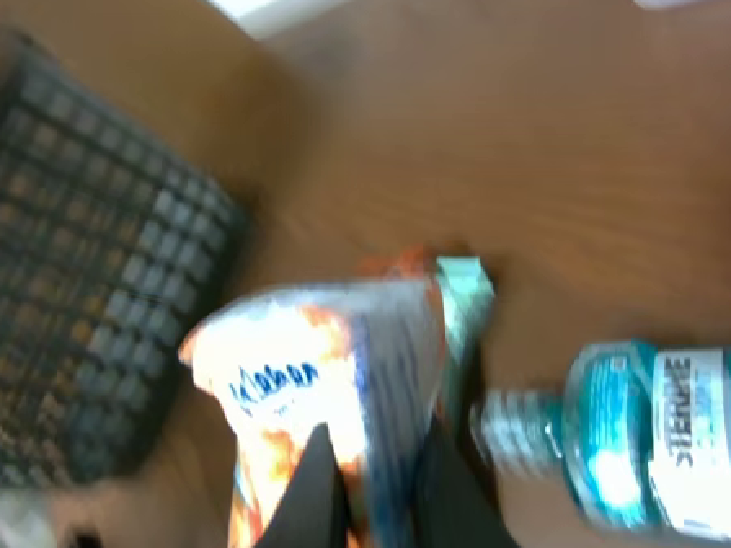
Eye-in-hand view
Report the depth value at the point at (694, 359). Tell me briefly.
20.6 centimetres, roughly.
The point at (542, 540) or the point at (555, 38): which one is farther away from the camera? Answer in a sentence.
The point at (555, 38) lies farther out.
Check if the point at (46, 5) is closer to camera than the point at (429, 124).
No
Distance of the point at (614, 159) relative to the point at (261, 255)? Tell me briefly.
Approximately 34.4 centimetres.
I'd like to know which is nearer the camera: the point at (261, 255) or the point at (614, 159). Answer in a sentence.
The point at (614, 159) sits closer.
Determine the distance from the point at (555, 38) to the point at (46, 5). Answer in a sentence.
I get 77.4 centimetres.
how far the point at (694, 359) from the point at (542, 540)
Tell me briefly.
Somewhere around 11.2 centimetres.
